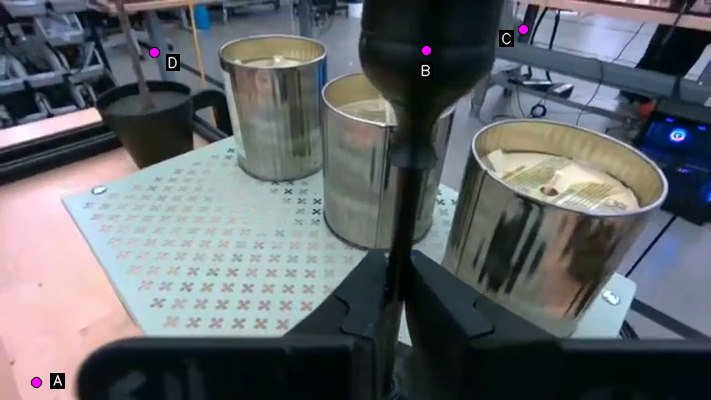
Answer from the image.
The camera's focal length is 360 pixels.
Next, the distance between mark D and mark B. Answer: 267.9 cm.
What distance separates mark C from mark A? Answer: 291.9 cm.
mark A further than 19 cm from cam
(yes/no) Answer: Yes.
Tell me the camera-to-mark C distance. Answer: 246.3 cm.
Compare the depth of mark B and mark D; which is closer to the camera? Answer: Mark B.
